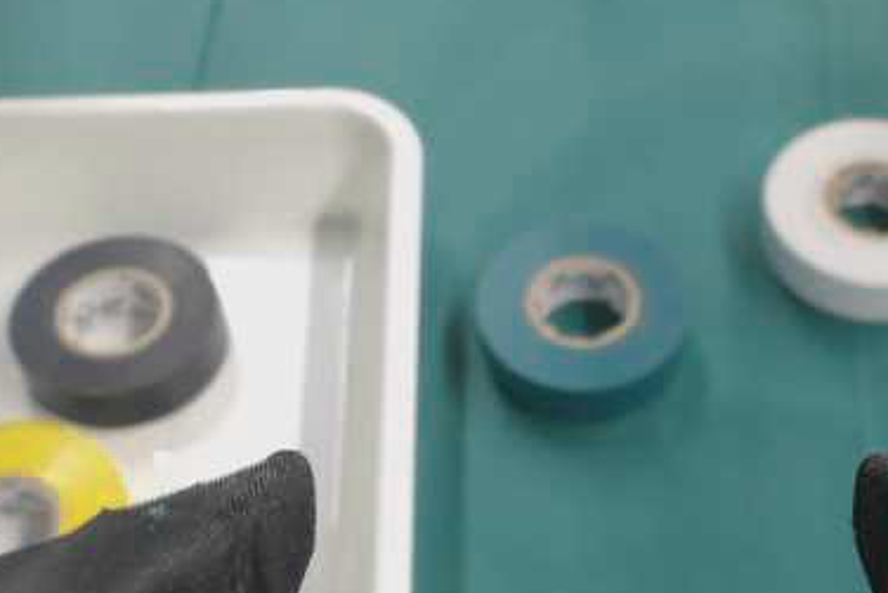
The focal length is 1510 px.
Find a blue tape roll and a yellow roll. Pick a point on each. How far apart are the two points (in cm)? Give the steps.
Blue tape roll: at (579, 315), depth ~ 50.8 cm
Yellow roll: at (3, 487), depth ~ 45.1 cm
Gap across the image ~ 18.2 cm
Depth gap = 50.8 - 45.1 = 5.7 cm
Straight-line distance = sqrt(gap across the image**2 + depth gap**2) = sqrt(18.2**2 + 5.7**2) = 19.1 cm
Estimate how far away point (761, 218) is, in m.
0.519
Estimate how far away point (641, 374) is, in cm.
47.9
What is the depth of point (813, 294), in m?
0.510
